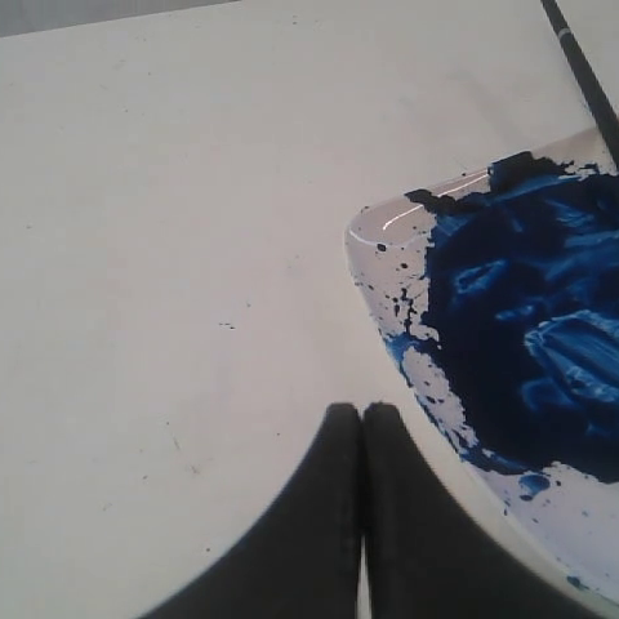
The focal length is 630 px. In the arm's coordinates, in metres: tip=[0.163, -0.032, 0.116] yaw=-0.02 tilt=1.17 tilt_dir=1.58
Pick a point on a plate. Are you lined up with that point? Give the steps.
Plate: pixel (511, 280)
Where the gripper would land if lowered straight down: below the image
Error right in the image ≈ 0.065 m
Error up in the image ≈ 0.146 m
Image right, in the arm's axes = (cos(yaw), sin(yaw)) = (cos(-0.02), sin(-0.02)) = (1.000, -0.020)
Image up, in the arm's axes = (-sin(yaw), cos(yaw)) = (0.020, 1.000)
Move = error right * image right + error up * image up = 0.065 * (1.000, -0.020) + 0.146 * (0.020, 1.000) = (0.068, 0.145) m
Goal = tip + move = (0.163, -0.032) + (0.068, 0.145) = (0.231, 0.113) m
Length of the move = sqrt(0.068^2 + 0.145^2) = 0.160 m
Lined up (within 0.02 m)? 0.160 >= 0.02, so no
